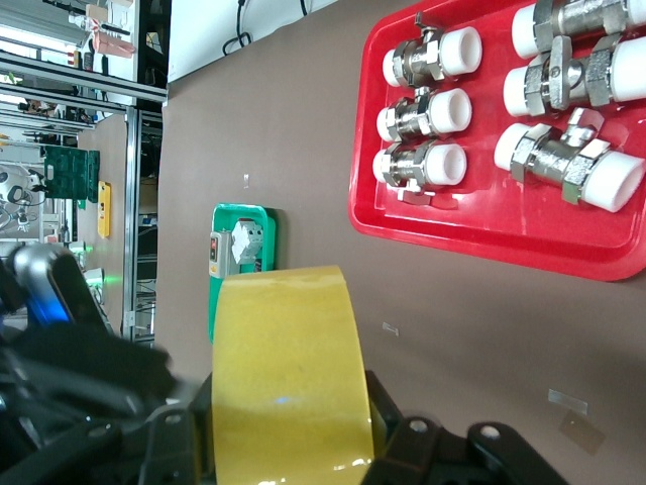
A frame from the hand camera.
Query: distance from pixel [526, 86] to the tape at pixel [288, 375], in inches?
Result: Approximately 12.1 in.
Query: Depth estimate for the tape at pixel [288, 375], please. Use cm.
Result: Approximately 12.2 cm.
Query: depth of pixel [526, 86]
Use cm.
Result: Approximately 31.3 cm.
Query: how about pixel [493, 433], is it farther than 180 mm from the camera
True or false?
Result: False.
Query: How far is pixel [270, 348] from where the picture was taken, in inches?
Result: Approximately 5.0 in.
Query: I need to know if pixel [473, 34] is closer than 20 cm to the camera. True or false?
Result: False.
